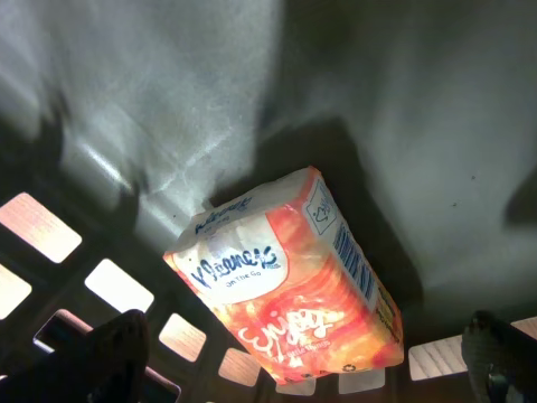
how much to nudge the hand left or right for the orange tissue pack
0.9 centimetres left
What forward distance along the tool axis separates the fingertips from the orange tissue pack?
1.7 centimetres
Give the vertical distance between the gripper's pointing direction and the orange tissue pack in the hand-mounted camera view.
1.1 centimetres up
